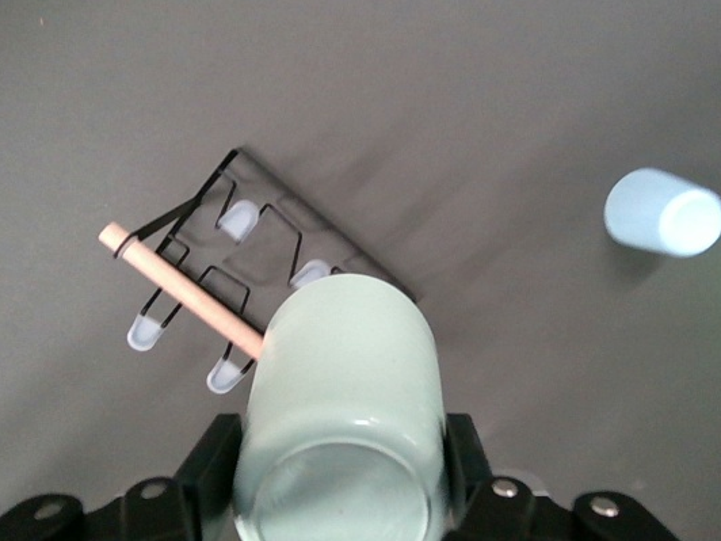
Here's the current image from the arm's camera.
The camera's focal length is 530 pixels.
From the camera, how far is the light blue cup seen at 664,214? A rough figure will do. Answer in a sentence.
The camera sees the light blue cup seen at 664,214 at a depth of 427mm.
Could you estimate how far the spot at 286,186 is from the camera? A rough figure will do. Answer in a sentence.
The estimated depth of the spot at 286,186 from the camera is 485mm.
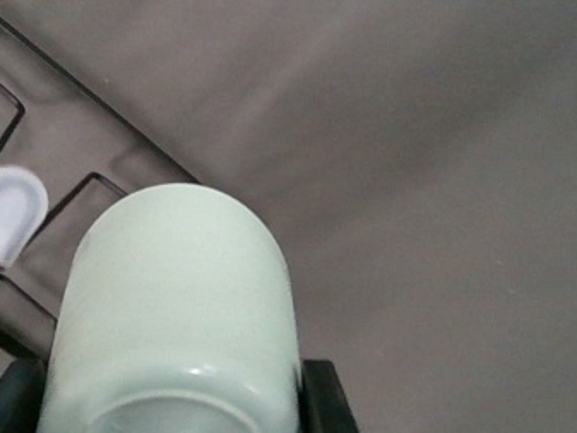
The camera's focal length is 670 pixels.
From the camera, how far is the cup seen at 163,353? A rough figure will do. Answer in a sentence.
The camera sees the cup seen at 163,353 at a depth of 122mm.
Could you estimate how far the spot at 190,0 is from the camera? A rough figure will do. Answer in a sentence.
The estimated depth of the spot at 190,0 from the camera is 300mm.
